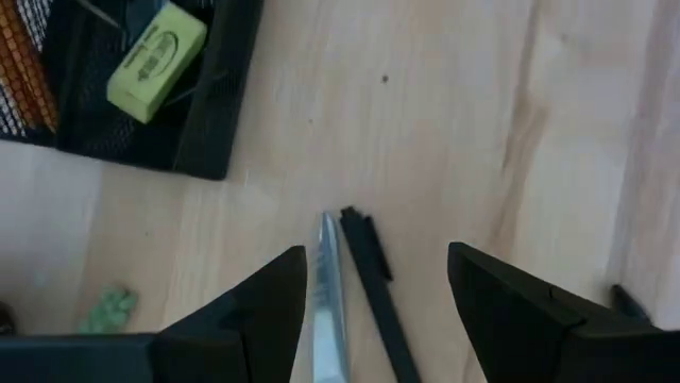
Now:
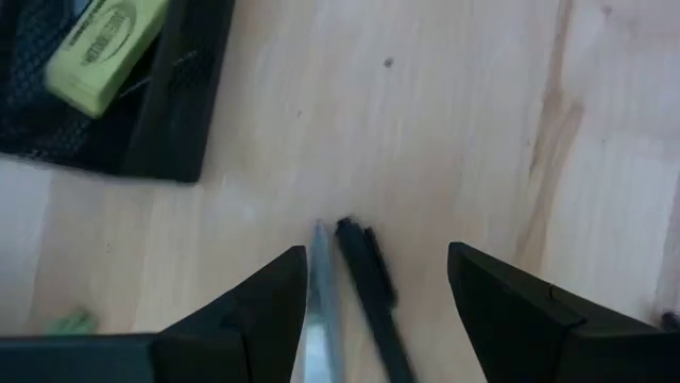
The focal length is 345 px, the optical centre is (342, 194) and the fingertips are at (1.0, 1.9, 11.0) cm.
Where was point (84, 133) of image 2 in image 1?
[133, 136]
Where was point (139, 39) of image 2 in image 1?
[181, 61]
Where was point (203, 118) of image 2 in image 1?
[230, 124]
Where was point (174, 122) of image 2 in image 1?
[207, 128]
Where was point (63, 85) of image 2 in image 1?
[121, 98]
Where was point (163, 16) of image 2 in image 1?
[199, 43]
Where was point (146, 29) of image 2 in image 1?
[186, 53]
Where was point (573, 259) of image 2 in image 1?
[538, 243]
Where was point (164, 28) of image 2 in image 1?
[203, 51]
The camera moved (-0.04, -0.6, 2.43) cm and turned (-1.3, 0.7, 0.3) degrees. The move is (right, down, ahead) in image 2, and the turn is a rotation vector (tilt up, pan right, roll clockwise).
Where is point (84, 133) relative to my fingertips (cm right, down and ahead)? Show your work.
In image 1: (133, 136)
Lens distortion: small
Corrected for the turn = (133, 136) rotated by (1.3, -0.7, -0.3) degrees = (126, 129)
Disparity in x = 126 - 84 = 42 px
Pixels from centre = 126 - 342 = -216 px
Depth = (focal length * move right - pixels from centre * move ahead) / disparity = (345 * (-0.04) - (-216) * 2.43) / 42 = (-13.8 - (-524.88)) / 42 = 511.08 / 42 = 12.2 cm
Right of the camera: about -9.3 cm
Down from the camera: about -2.2 cm
Offset = (right, down, depth) - fingertips = (-9.3, -2.2, 12.2) - (1.0, 1.9, 11.0) = (-10.3, -4.1, 1.2) cm
Between the fingers? no
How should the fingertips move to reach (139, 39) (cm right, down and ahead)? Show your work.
In image 1: (181, 61)
Lens distortion: small
Corrected for the turn = (181, 61) rotated by (1.3, -0.7, -0.3) degrees = (174, 52)
Disparity in x = 174 - 139 = 35 px
Pixels from centre = 174 - 342 = -168 px
Depth = (focal length * move right - pixels from centre * move ahead) / disparity = (345 * (-0.04) - (-168) * 2.43) / 35 = (-13.8 - (-408.24)) / 35 = 394.44 / 35 = 11.3 cm
Right of the camera = (x - centre x) * depth / focal length = (139 - 342) * 11.3 / 345 = -6.6 cm
Down from the camera = (y - centre y) * depth / focal length = (39 - 194) * 11.3 / 345 = -5.1 cm
Offset = (right, down, depth) - fingertips = (-6.6, -5.1, 11.3) - (1.0, 1.9, 11.0) = (-7.6, -7.0, 0.3) cm
Between the fingers? no
